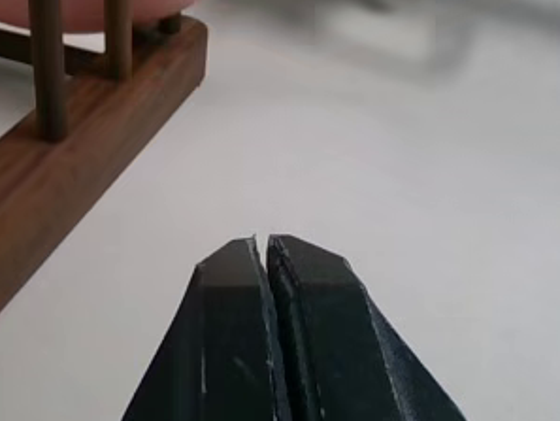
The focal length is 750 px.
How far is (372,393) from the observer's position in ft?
0.22

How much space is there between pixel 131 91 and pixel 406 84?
10.9cm

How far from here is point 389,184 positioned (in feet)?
0.75

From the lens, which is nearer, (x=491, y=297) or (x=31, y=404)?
(x=31, y=404)

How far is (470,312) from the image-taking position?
189 millimetres

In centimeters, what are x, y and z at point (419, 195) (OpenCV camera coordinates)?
(4.0, -0.5, 22.6)

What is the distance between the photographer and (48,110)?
19.3cm

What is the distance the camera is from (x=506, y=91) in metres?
0.29

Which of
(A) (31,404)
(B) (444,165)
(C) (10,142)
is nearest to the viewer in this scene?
(A) (31,404)

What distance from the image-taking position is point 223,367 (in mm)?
69

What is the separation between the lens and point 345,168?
0.760 feet

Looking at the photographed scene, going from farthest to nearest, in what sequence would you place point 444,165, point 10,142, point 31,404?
point 444,165 → point 10,142 → point 31,404

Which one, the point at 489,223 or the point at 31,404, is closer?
the point at 31,404

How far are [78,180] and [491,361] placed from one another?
11.1cm

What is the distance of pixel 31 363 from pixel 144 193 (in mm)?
67

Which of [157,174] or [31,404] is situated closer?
[31,404]

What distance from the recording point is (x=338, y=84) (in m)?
0.27

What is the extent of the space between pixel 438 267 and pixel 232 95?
0.324 feet

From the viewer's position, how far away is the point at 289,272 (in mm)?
86

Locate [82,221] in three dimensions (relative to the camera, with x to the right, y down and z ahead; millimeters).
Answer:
(-53, 3, 196)

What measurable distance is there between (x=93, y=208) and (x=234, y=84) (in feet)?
0.28

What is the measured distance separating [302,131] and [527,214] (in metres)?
0.07

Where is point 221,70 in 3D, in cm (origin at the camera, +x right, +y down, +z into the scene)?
(-2.2, -5.1, 27.2)
